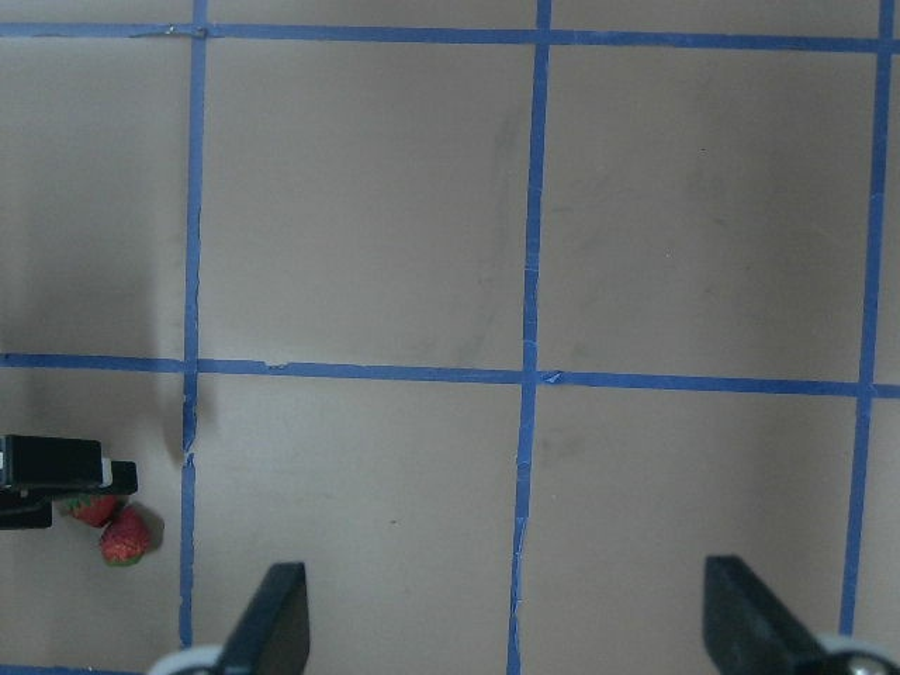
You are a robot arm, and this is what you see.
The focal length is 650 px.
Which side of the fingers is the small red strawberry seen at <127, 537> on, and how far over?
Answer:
Just about 24.7cm left.
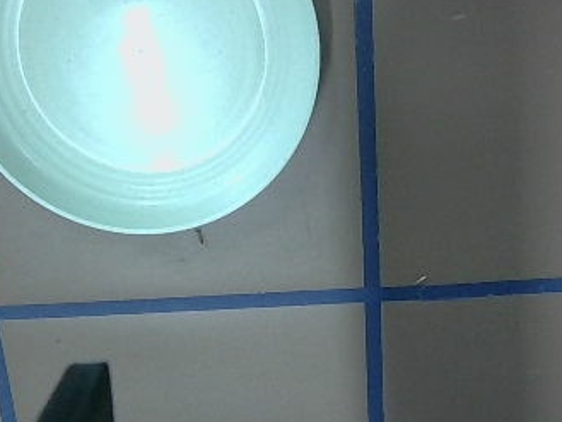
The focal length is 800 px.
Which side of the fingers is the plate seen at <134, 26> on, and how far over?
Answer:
Just about 10.4cm left.
